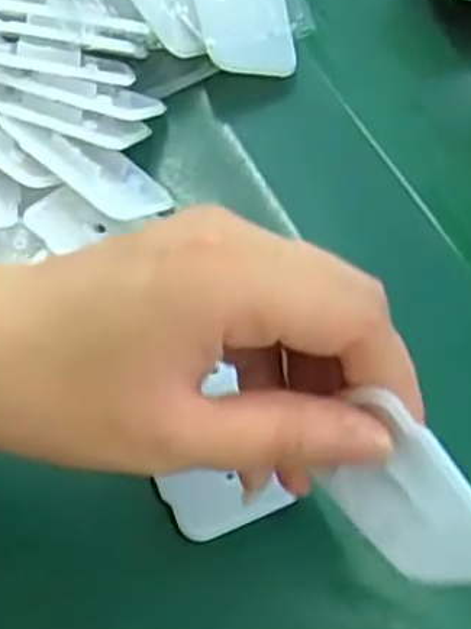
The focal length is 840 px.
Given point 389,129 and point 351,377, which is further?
point 389,129

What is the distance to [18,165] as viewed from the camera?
31.4 centimetres

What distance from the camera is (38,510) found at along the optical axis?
28.1cm

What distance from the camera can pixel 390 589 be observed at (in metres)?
0.27

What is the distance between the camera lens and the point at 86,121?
1.060 ft

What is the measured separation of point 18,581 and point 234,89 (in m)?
0.21

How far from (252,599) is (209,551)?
20 mm

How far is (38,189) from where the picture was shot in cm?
31.4

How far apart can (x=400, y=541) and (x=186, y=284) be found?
0.326 ft

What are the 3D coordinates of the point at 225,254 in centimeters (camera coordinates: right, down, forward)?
(-0.2, -1.3, 18.9)

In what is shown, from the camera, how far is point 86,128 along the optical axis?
0.32 meters

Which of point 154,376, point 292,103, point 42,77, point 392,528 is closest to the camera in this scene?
point 154,376

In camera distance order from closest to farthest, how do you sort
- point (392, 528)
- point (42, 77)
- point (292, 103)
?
point (392, 528)
point (42, 77)
point (292, 103)

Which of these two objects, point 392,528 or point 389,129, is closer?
point 392,528

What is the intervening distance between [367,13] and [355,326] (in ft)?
0.81

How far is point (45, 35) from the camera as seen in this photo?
1.081 ft

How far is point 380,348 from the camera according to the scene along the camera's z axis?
20.2 cm

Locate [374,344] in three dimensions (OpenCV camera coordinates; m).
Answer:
(0.033, 0.007, 0.201)

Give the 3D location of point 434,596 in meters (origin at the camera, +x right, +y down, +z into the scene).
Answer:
(0.061, 0.087, 0.264)

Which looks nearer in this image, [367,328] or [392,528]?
[367,328]

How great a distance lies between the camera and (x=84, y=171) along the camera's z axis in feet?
1.03

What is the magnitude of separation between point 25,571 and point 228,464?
113 millimetres

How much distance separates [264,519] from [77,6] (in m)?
0.21
